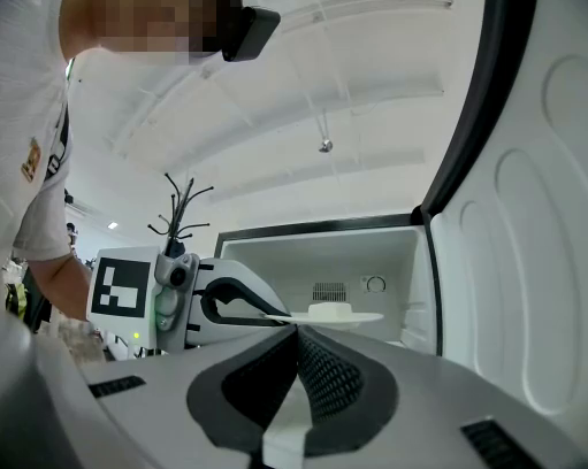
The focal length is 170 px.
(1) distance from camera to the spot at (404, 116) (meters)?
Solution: 2.409 meters
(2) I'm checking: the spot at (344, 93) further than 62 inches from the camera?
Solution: yes
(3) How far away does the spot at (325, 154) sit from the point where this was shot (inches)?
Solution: 138.1 inches
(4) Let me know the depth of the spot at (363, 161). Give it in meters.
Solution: 3.504 meters
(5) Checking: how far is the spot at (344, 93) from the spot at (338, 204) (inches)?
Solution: 116.4 inches
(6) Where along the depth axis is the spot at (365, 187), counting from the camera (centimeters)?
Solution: 416.0 centimeters
